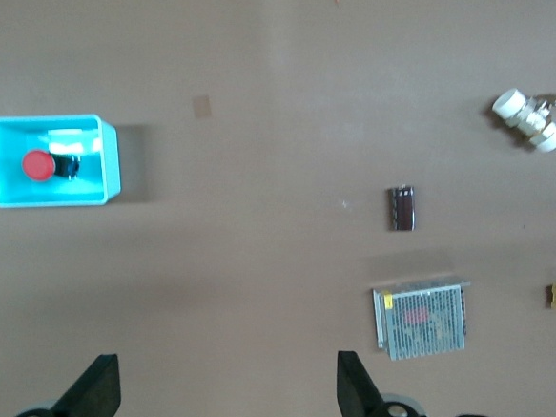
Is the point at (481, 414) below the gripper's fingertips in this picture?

Yes.

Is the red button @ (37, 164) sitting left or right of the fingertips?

left

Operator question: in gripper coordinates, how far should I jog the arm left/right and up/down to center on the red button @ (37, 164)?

Left by 25.4cm, up by 10.7cm.

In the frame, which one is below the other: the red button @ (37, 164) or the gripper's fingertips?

The gripper's fingertips.

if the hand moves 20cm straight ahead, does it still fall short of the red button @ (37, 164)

Yes.

